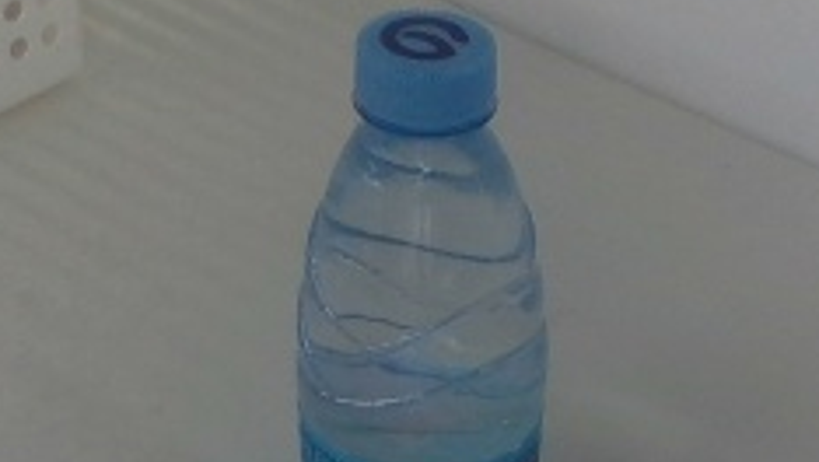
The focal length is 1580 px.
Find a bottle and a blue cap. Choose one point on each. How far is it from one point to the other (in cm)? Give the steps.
Bottle: at (421, 285), depth: about 36.5 cm
Blue cap: at (421, 47), depth: about 34.2 cm
Gap in the image plane: about 4.9 cm
Depth gap = 36.5 - 34.2 = 2.3 cm
Distance = sqrt(gap in the image plane^2 + depth gap^2) = sqrt(4.9^2 + 2.3^2) = 5.4 cm
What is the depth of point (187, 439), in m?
0.493
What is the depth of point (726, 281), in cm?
56.1
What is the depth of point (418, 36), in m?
0.345
